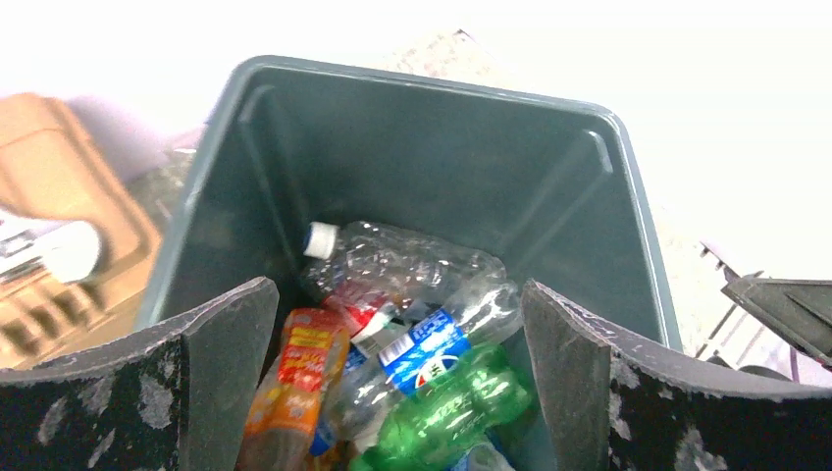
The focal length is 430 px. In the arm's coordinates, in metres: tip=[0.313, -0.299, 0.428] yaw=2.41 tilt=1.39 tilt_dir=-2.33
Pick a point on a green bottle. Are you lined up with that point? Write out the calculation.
Green bottle: at (481, 394)
Where the gripper would land if lowered straight down: (362, 397)
Gap right in the image: about 0.085 m
Gap up in the image: about -0.007 m
Image right, in the arm's axes = (cos(yaw), sin(yaw)) = (cos(2.41), sin(2.41)) = (-0.744, 0.668)
Image up, in the arm's axes = (-sin(yaw), cos(yaw)) = (-0.668, -0.744)
Move = gap right * image right + gap up * image up = 0.085 * (-0.744, 0.668) + (-0.007) * (-0.668, -0.744) = (-0.059, 0.062) m
Goal = tip + move = (0.313, -0.299) + (-0.059, 0.062) = (0.254, -0.237) m
Distance to move = sqrt((-0.059)^2 + 0.062^2) = 0.086 m
Lined up (within 0.02 m)? 0.086 >= 0.02, so no
